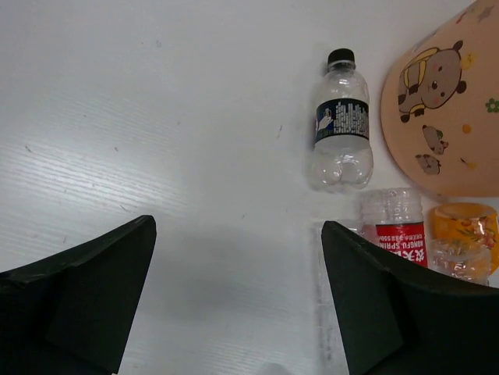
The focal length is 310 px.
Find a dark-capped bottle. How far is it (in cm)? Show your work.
Position in the image: (341, 126)
Endpoints: (316, 120), (368, 120)
Apparent size = 368 - 316 = 52 px
Physical size ≈ 5.3 cm
Depth = focal length × physical size / apparent size = 310 × 5.3 / 52 = 31.6 cm
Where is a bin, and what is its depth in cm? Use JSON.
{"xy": [444, 108], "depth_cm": 29.6}
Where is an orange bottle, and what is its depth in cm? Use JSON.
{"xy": [466, 230], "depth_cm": 35.3}
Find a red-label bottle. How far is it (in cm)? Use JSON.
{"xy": [394, 230], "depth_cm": 30.8}
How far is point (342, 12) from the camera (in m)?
0.382
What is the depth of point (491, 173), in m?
0.300
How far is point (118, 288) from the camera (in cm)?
11.0
